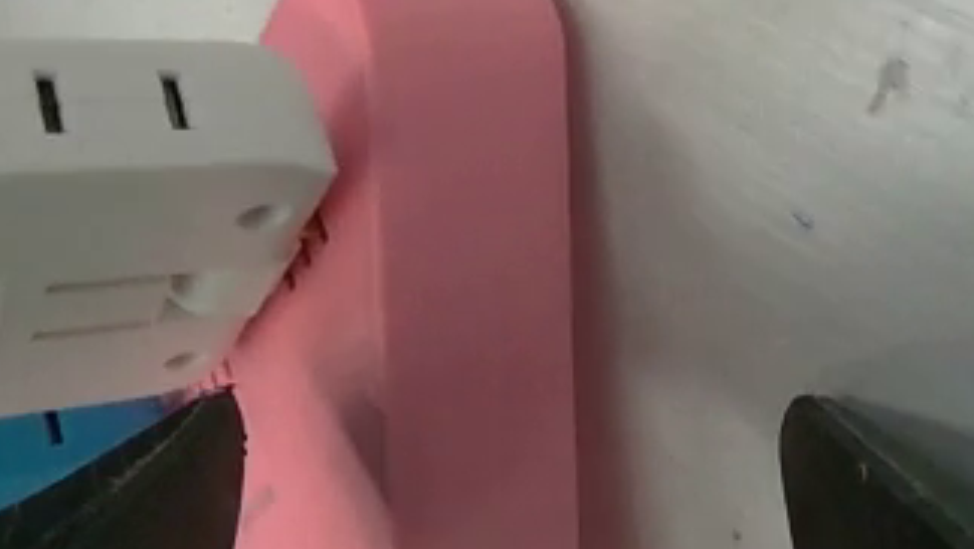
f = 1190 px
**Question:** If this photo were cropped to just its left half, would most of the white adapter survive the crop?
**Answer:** Yes.

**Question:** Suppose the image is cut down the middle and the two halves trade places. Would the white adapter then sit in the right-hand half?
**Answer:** Yes.

